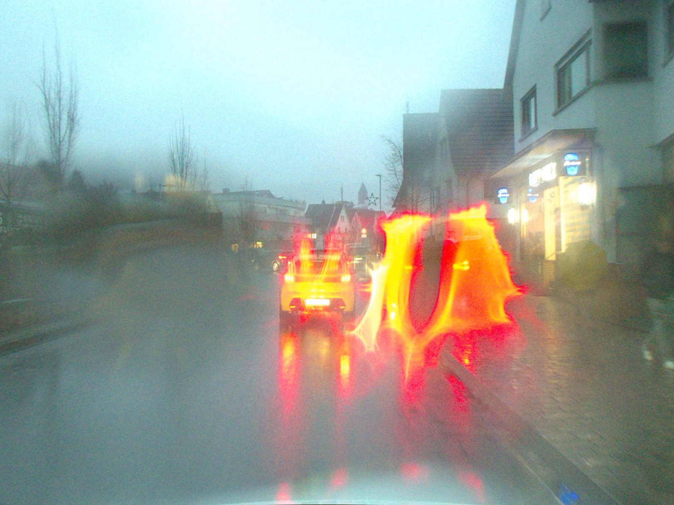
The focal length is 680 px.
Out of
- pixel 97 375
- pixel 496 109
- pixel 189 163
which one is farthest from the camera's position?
pixel 496 109

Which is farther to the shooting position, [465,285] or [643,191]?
[465,285]

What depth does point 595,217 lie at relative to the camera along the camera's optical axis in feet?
50.0

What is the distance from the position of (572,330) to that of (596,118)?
5102 mm

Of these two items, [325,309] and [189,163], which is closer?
[325,309]

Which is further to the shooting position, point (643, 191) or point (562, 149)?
point (562, 149)

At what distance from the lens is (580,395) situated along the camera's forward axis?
7127 mm

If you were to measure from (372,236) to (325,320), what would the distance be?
208ft

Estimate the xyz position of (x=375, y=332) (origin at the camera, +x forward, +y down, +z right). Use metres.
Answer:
(12.75, 1.43, 0.72)

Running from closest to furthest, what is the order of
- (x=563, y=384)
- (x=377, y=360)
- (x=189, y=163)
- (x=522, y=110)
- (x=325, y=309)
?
(x=563, y=384) → (x=377, y=360) → (x=325, y=309) → (x=522, y=110) → (x=189, y=163)

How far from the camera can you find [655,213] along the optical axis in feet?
46.8

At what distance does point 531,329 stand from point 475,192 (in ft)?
75.9

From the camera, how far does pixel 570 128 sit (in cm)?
1467

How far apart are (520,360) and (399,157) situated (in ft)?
46.0

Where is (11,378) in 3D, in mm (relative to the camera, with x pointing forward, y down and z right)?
(8150, 1460, -3941)

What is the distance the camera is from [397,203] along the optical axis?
22.6 m

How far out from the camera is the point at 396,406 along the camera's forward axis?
6.86m

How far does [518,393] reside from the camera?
287 inches

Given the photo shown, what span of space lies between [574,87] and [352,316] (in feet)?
26.9

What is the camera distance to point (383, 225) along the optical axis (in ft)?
254

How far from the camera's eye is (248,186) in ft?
208

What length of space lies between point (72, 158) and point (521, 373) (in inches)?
476

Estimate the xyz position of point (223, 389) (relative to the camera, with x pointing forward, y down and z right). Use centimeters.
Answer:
(747, 144, -126)
